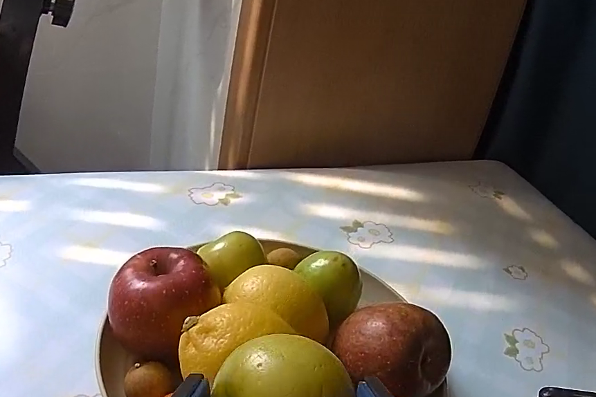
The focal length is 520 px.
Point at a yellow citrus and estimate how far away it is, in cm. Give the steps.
Location: (273, 287)
Edge pixels: (237, 277), (326, 315)
Apparent size = sqrt((326 - 237)^2 + (315 - 277)^2) = 97 px
Physical size: about 5.3 cm
Distance = focal length * physical size / apparent size = 520 * 5.3 / 97 = 28.4 cm
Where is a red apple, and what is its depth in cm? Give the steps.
Location: (160, 287)
Edge pixels: (125, 347), (193, 252)
Apparent size = sqrt((193 - 125)^2 + (347 - 252)^2) = 117 px
Physical size: about 6.2 cm
Distance = focal length * physical size / apparent size = 520 * 6.2 / 117 = 27.6 cm
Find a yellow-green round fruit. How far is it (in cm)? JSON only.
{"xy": [284, 396], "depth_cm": 13.9}
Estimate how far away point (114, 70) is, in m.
0.974
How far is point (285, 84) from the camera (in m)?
0.483
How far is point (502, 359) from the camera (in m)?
0.339
